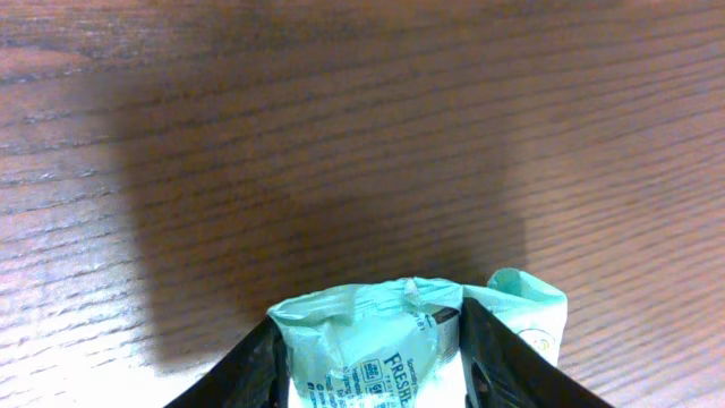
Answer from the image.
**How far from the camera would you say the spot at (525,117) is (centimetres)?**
10.4cm

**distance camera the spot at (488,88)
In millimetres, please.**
98mm

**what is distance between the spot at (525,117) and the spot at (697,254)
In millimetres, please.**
104mm

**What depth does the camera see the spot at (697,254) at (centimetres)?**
14.3cm

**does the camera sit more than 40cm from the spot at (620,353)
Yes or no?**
no

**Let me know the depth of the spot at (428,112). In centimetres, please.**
9.4cm

